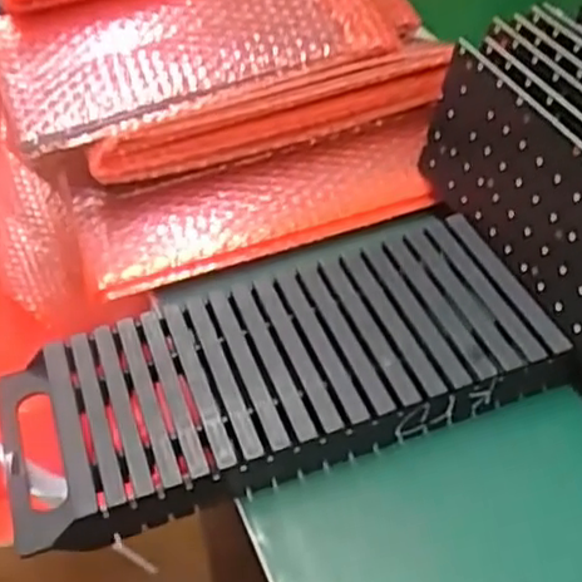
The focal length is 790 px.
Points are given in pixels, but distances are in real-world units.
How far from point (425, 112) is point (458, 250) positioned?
135 millimetres

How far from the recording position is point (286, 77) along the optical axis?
60.5cm

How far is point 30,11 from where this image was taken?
0.619 metres

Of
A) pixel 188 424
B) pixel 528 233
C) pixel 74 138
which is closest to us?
pixel 188 424

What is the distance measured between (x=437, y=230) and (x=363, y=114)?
0.119m

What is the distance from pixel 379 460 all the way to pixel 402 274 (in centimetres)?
13.4

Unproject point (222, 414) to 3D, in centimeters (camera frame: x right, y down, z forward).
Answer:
(-3.9, 7.0, 44.3)

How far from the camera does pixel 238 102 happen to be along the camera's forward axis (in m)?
0.597

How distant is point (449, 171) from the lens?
562mm

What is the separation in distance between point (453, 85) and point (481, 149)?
54 mm

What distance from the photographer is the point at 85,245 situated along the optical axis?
576mm

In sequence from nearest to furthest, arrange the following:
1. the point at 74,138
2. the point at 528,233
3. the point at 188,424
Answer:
the point at 188,424, the point at 528,233, the point at 74,138

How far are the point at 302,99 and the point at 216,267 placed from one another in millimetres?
142

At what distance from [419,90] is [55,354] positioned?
33.0 centimetres

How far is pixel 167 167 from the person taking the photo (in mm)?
578

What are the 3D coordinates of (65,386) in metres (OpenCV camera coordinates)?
(-0.136, 0.058, 0.471)

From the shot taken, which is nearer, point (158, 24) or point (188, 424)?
point (188, 424)

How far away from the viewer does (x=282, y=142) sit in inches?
23.60

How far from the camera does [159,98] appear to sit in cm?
59.0

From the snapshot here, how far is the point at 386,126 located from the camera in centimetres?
62.0

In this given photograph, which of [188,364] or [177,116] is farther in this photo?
[177,116]

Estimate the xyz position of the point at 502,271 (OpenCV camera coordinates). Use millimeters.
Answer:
(131, -11, 503)

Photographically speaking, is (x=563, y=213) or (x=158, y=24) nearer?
(x=563, y=213)
